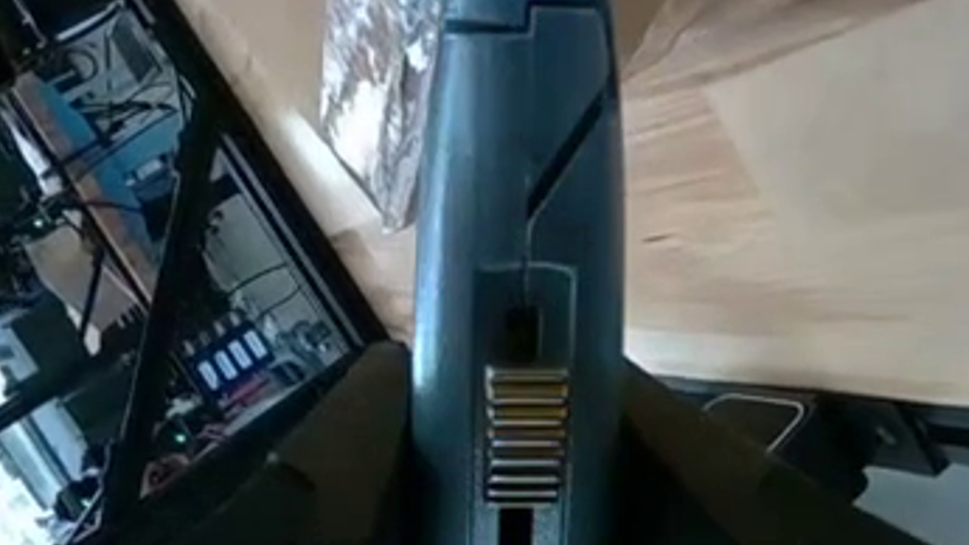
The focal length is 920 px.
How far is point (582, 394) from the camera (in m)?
0.077
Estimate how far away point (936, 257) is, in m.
0.201
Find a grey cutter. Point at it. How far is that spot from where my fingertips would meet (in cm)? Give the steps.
Where the fingertips would meet: at (499, 387), depth: about 10.9 cm
Grey cutter: at (498, 209), depth: about 7.6 cm
Ahead = object depth - fingertip depth = 7.6 - 10.9 = -3.3 cm
Right of the fingertips: about -0.3 cm
Down from the fingertips: about -2.0 cm
Distance = sqrt(ahead^2 + right^2 + down^2) = sqrt((-3.3)^2 + (-0.3)^2 + (-2.0)^2) = 3.9 cm
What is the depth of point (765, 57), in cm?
21.0
